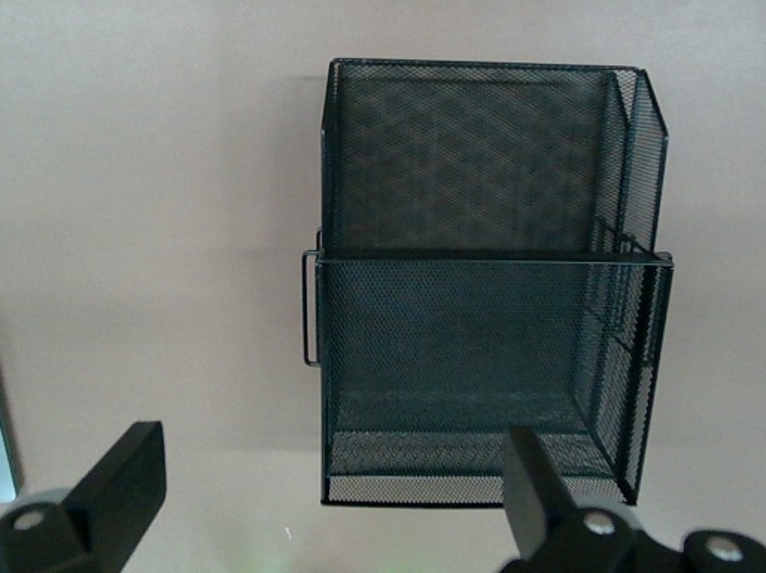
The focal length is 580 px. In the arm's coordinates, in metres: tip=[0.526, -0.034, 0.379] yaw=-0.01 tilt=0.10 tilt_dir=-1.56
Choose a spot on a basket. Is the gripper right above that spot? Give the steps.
Basket: at (491, 280)
Where the gripper would land: (360, 207)
Gap right in the picture ≈ 0.123 m
Gap up in the picture ≈ -0.073 m
Picture right, in the arm's axes = (cos(yaw), sin(yaw)) = (cos(-0.01), sin(-0.01)) = (1.000, -0.010)
Picture up, in the arm's axes = (-sin(yaw), cos(yaw)) = (0.010, 1.000)
Move = gap right × picture right + gap up × picture up = 0.123 × (1.000, -0.010) + (-0.073) × (0.010, 1.000) = (0.122, -0.074) m
Target = tip + move = (0.526, -0.034) + (0.122, -0.074) = (0.648, -0.108) m
Distance to move = √(0.122² + (-0.074)²) = 0.143 m
Lined up (within 0.02 m)? 0.143 ≥ 0.02, so no
